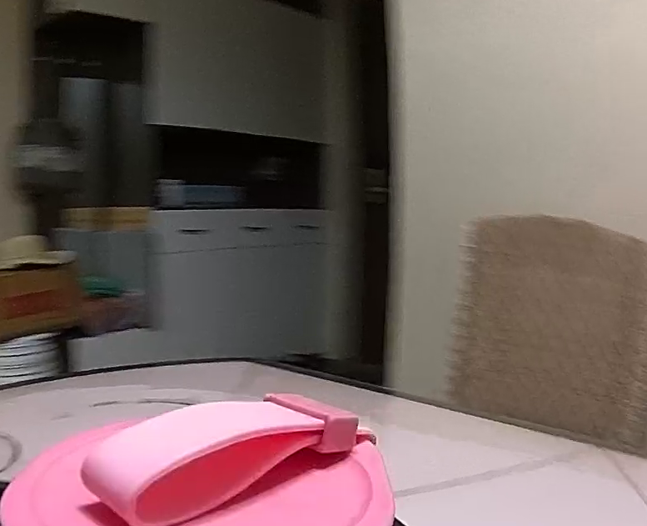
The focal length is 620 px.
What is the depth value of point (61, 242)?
2.38 m

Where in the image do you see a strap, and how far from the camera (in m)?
(222, 458), 0.12 m

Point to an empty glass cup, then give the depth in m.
no empty glass cup in this image

